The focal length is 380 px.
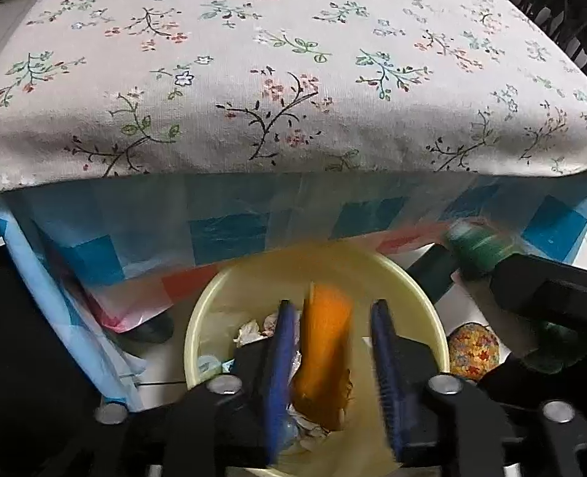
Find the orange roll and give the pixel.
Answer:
[321,357]

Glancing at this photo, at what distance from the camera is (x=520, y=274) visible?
103mm

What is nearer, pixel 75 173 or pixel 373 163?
pixel 75 173

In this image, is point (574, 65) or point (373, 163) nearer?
point (373, 163)

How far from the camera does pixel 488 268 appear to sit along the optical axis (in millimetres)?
114

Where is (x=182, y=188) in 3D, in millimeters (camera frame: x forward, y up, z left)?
(211, 28, 64)

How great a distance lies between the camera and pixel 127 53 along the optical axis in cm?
16.9

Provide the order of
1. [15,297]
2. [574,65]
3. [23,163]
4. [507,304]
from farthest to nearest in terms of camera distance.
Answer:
[574,65] > [15,297] > [23,163] > [507,304]

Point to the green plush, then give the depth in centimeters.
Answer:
(479, 248), 12.0 centimeters

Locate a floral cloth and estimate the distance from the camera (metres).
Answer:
(283, 64), 0.179 metres

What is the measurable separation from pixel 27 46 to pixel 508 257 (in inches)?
10.41

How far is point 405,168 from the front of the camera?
8.64 inches

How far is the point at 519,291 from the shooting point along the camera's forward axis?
0.102 meters

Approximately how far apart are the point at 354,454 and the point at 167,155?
1.046 ft

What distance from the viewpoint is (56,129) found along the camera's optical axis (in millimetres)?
151

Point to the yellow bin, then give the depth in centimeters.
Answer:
(210,310), 29.5 centimeters

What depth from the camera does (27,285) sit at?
0.189 meters

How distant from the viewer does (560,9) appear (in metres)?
0.821

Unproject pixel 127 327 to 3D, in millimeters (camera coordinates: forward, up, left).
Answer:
(328, -85, 158)

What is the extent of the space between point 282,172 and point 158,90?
8.8 centimetres

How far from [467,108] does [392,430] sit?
0.190 m
